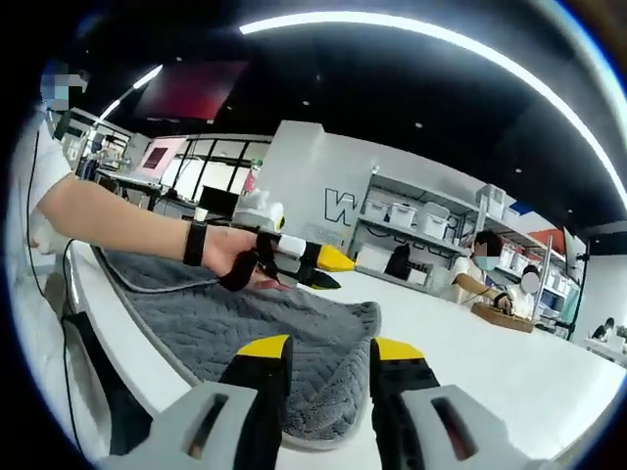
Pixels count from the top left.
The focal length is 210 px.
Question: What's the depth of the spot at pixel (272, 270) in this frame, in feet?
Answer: 1.0 feet

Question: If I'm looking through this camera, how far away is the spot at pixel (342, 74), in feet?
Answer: 5.8 feet

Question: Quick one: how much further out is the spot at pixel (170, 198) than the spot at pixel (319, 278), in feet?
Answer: 6.4 feet

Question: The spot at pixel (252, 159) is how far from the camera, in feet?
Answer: 12.4 feet

